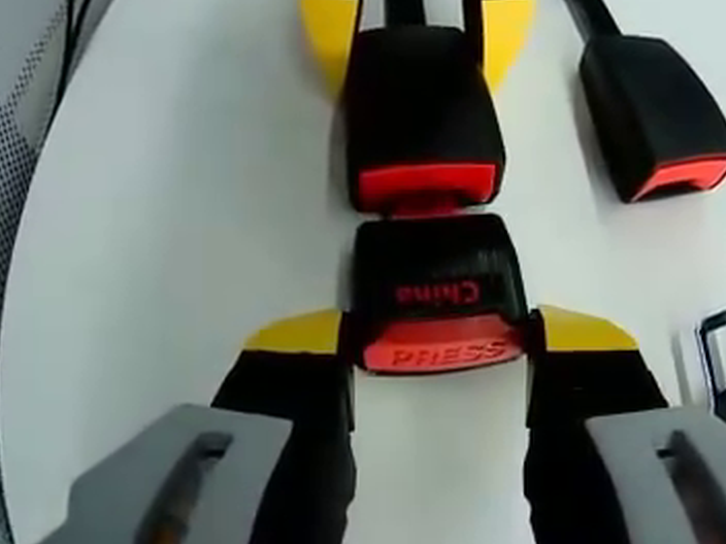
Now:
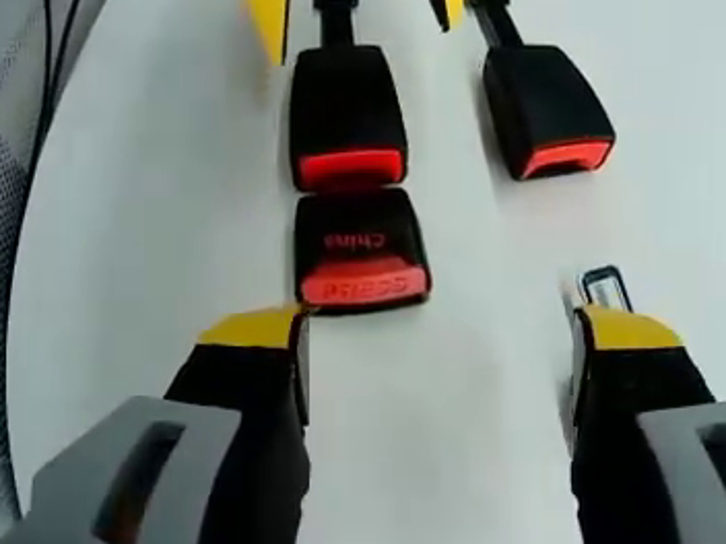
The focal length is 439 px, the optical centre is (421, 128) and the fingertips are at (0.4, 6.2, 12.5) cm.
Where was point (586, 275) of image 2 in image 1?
[705, 321]
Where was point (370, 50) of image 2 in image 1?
[446, 33]
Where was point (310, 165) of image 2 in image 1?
[376, 178]
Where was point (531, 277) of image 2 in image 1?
[641, 322]
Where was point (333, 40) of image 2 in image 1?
[400, 20]
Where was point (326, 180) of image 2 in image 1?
[398, 198]
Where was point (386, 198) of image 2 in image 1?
[477, 229]
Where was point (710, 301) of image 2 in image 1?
out of view
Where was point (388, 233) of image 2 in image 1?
[482, 280]
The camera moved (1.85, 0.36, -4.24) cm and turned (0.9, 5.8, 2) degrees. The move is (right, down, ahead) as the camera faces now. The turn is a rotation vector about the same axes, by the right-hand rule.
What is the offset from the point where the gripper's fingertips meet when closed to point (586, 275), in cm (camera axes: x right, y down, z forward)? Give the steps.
Match in image 1: (705, 321)
Lens distortion: too large to triangulate
Depth ≈ 17.9 cm
Right of the camera ≈ 7.4 cm
Down from the camera ≈ 6.6 cm
Offset = (right, down, depth) − fingertips = (7.4, 6.6, 17.9) − (0.4, 6.2, 12.5) = (7.0, 0.4, 5.4) cm
Would closing now pinch that exact spot? no
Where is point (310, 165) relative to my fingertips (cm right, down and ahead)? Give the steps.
Match in image 1: (376, 178)
Lens distortion: small
Without the rotation = (376, 178) rotated by (-0.9, -5.8, -2) degrees = (332, 188)
Parallax in y = 188 − 165 = 23 px
Pixels from centre = 188 − 128 = 60 px
Depth = (focal length × move down − pixels from centre × move ahead) ÷ parallax = (439 × 0.36 − 60 × (-4.24)) ÷ 23 = (158.04 − (-254.4)) ÷ 23 = 412.44 ÷ 23 = 17.9 cm
Right of the camera = (x − centre x) × depth ÷ focal length = (310 − 421) × 17.9 ÷ 439 = -4.5 cm
Down from the camera = (y − centre y) × depth ÷ focal length = (165 − 128) × 17.9 ÷ 439 = 1.5 cm
Offset = (right, down, depth) − fingertips = (-4.5, 1.5, 17.9) − (0.4, 6.2, 12.5) = (-4.9, -4.7, 5.4) cm
Would closing now pinch that exact spot? no
